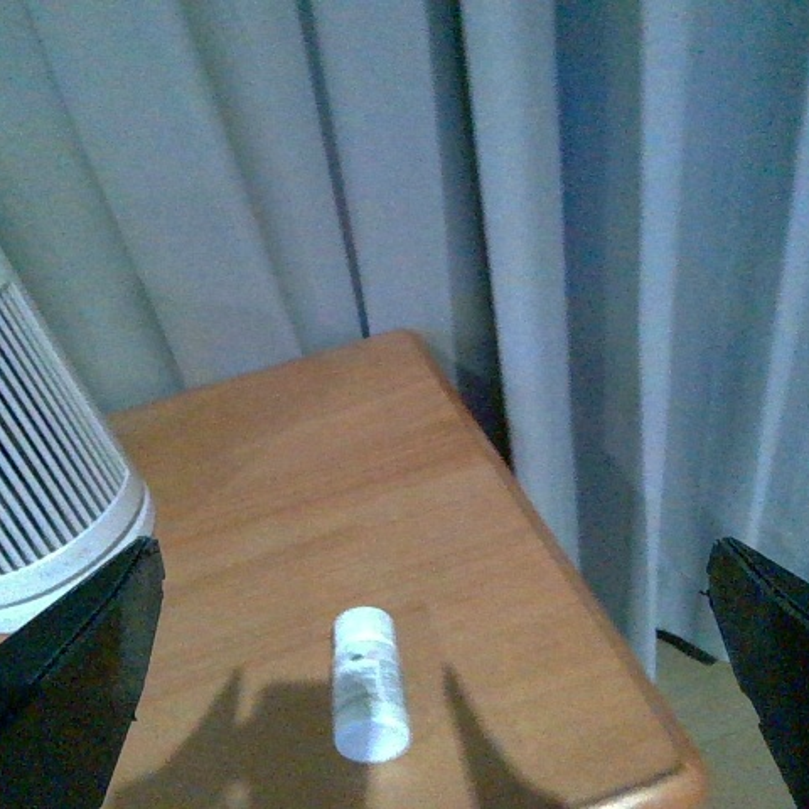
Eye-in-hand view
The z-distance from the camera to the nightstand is 0.402 meters.
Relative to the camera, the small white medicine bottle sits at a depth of 0.259 meters.
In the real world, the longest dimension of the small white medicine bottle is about 0.064 meters.
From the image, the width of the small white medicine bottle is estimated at 0.028 meters.
